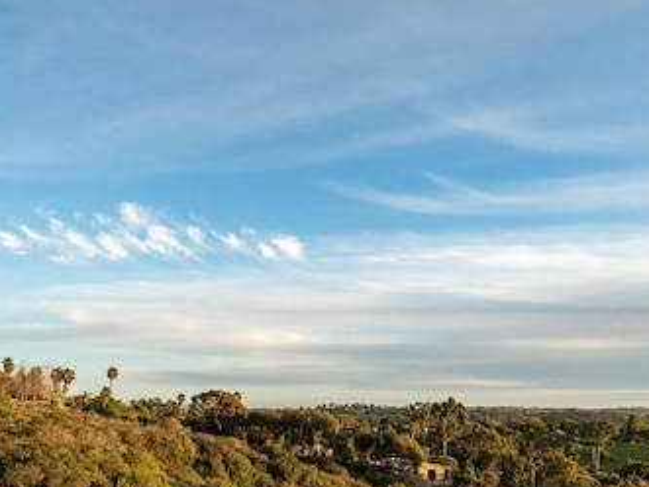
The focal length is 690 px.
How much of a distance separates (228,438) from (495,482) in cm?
1959

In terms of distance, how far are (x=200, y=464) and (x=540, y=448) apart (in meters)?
31.5

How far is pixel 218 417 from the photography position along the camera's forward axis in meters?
45.9

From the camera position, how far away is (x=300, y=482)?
32.4 meters

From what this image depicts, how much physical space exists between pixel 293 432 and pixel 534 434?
28.4 metres

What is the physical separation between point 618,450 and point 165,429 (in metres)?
56.2

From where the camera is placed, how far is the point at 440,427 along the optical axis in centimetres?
6326

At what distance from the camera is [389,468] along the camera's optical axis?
42615 mm

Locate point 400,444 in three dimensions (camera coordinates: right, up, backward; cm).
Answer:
(537, -1426, -4754)

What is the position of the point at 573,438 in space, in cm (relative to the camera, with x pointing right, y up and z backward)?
(2795, -2214, -7674)

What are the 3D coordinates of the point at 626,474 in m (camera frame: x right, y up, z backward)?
(24.99, -19.23, -56.46)

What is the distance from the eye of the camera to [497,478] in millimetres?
45738

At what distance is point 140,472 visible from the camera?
79.5 feet

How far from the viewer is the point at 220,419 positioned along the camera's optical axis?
45.7 metres

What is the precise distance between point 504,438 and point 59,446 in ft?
128

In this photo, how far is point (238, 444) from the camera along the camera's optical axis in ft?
115

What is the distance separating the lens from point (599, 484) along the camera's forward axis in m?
45.9
